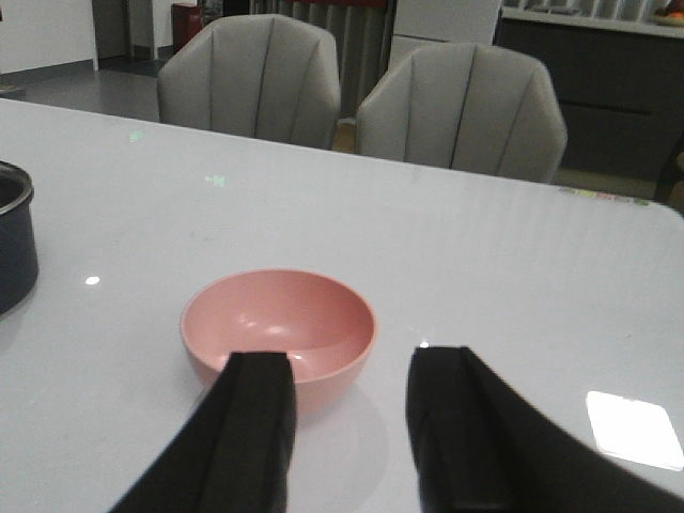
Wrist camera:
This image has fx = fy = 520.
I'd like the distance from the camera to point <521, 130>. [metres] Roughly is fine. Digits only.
1.23
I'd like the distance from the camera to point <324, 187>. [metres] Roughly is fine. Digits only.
0.76
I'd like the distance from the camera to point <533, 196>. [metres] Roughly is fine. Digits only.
0.81
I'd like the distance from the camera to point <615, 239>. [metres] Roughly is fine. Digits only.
0.69
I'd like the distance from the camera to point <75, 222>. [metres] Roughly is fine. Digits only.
0.59
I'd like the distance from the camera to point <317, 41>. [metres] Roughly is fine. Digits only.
1.35
